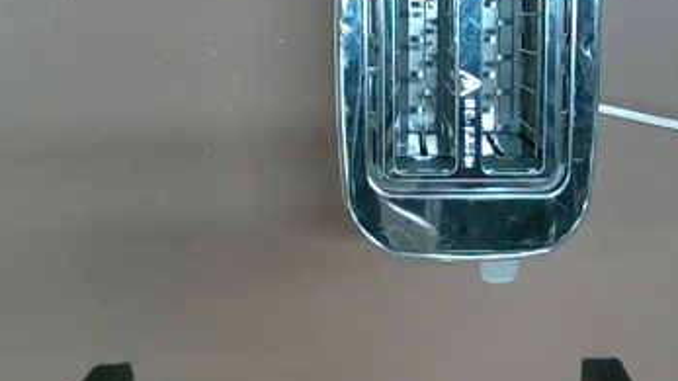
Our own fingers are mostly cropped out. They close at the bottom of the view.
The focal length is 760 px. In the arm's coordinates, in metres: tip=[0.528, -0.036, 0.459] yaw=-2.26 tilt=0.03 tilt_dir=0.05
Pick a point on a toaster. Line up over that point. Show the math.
Toaster: pixel (467, 73)
Going straight down, the gripper lands at: (397, 155)
Gap right in the picture ~ 0.041 m
Gap up in the picture ~ 0.049 m
Picture right, in the arm's axes = (cos(yaw), sin(yaw)) = (cos(-2.26), sin(-2.26)) = (-0.636, -0.772)
Picture up, in the arm's axes = (-sin(yaw), cos(yaw)) = (0.772, -0.636)
Move = gap right * picture right + gap up * picture up = 0.041 * (-0.636, -0.772) + 0.049 * (0.772, -0.636) = (0.012, -0.063) m
Target = tip + move = (0.528, -0.036) + (0.012, -0.063) = (0.540, -0.099) m
Length of the move = sqrt(0.012**2 + (-0.063)**2) = 0.064 m
Already lined up (within 0.02 m)? 0.064 >= 0.02, so no
